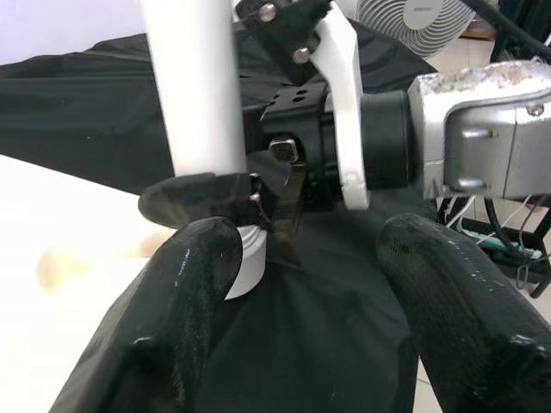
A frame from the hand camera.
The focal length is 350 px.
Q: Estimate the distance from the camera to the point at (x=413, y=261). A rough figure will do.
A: 3 inches.
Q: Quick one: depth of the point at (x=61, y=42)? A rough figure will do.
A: 19 inches.
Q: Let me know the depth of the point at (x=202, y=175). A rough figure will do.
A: 6 inches.
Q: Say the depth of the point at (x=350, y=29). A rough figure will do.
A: 5 inches.
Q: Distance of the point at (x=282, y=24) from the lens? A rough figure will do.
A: 5 inches.
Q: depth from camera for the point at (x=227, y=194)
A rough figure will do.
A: 6 inches.
